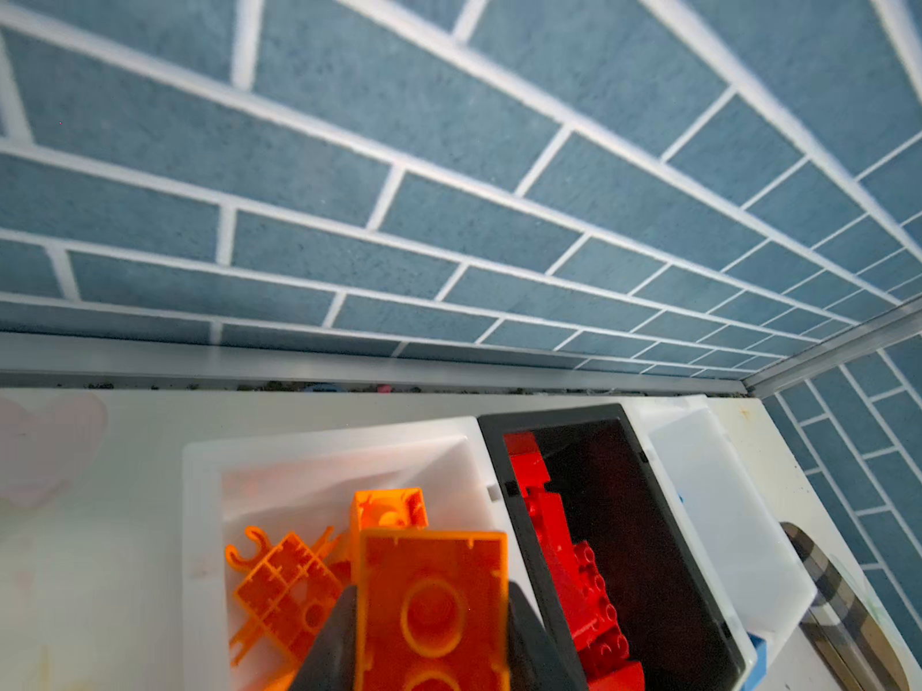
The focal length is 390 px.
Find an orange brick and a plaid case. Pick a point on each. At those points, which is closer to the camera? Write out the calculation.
Orange brick: at (431, 604), depth ≈ 7.9 cm
Plaid case: at (841, 598), depth ≈ 35.9 cm
Comparison: 7.9 < 35.9
Answer: orange brick
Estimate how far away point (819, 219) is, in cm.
27.0
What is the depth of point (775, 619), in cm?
27.2
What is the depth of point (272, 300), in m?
0.220
